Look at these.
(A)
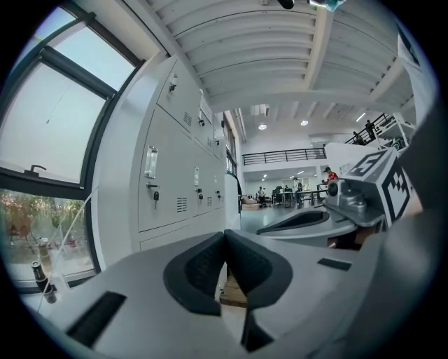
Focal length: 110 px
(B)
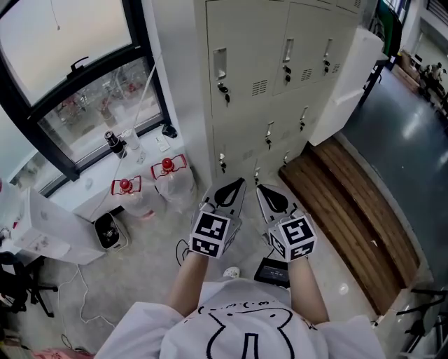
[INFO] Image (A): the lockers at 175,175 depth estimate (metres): 0.42
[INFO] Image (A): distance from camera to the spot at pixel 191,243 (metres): 0.08
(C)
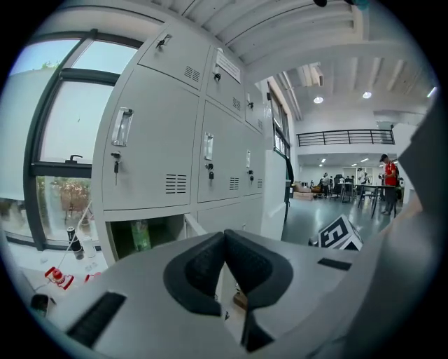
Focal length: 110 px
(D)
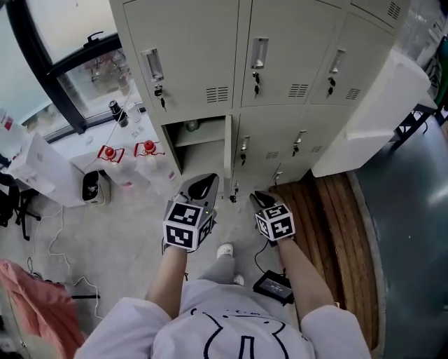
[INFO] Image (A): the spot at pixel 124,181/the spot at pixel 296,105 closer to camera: spot at pixel 124,181
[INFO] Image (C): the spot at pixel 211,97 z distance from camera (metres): 0.39
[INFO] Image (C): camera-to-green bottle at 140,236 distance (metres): 0.32
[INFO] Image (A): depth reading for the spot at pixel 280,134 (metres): 5.43
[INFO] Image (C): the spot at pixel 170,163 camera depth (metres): 0.30
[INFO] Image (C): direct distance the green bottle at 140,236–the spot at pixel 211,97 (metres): 0.64
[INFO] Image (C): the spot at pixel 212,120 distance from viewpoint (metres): 0.41
